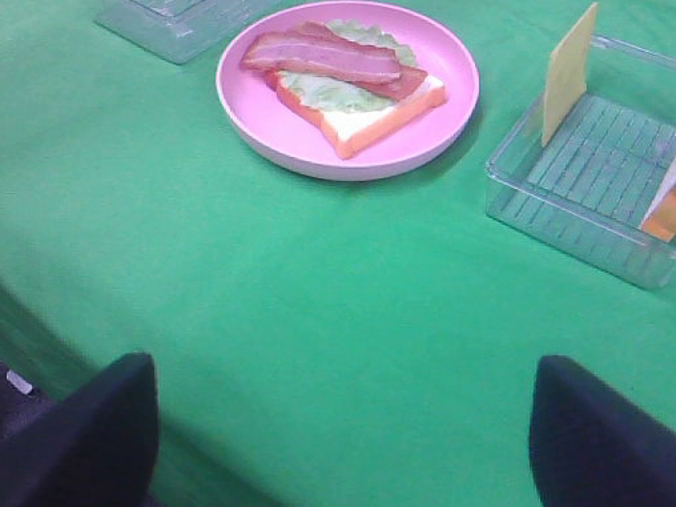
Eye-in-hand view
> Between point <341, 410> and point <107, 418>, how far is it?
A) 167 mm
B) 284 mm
B
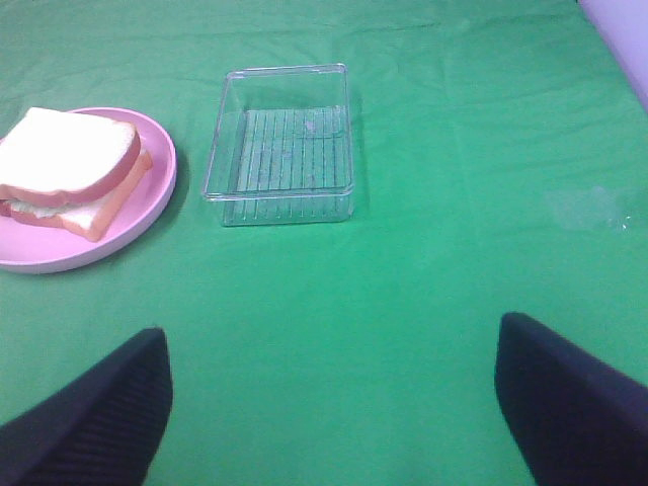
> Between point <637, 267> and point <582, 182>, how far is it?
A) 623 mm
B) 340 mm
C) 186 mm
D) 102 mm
D
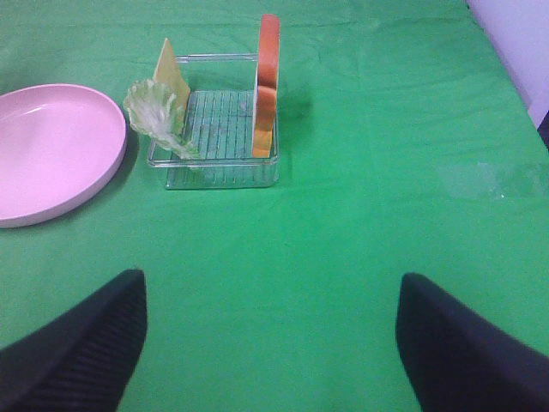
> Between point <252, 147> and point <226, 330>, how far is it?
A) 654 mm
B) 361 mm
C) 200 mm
C
